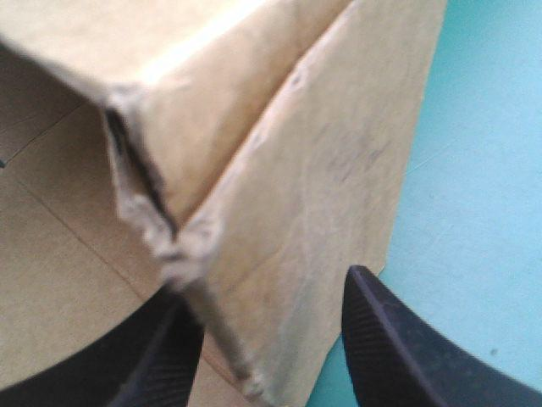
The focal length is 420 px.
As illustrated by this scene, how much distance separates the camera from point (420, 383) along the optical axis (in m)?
0.066

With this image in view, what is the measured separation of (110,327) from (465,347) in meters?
0.197

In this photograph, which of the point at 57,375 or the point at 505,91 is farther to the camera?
the point at 505,91

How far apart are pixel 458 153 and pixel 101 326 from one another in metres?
0.244

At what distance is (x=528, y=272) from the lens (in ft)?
0.741

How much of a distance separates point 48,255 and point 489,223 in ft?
0.910

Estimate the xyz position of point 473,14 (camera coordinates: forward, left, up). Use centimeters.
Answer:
(31.6, -15.2, 12.6)

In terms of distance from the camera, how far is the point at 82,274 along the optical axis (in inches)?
10.65

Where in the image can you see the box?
(296, 170)

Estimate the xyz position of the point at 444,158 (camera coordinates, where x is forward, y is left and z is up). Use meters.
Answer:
(0.267, -0.110, 0.016)

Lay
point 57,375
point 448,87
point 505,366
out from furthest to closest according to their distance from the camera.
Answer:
point 448,87 > point 505,366 > point 57,375

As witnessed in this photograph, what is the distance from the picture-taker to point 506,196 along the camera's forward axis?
248 mm

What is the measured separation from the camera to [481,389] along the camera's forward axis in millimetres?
65

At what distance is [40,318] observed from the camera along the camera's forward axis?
262 mm

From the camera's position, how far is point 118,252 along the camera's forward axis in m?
0.274

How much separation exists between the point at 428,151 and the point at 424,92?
4.8 cm

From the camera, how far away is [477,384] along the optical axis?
0.066m
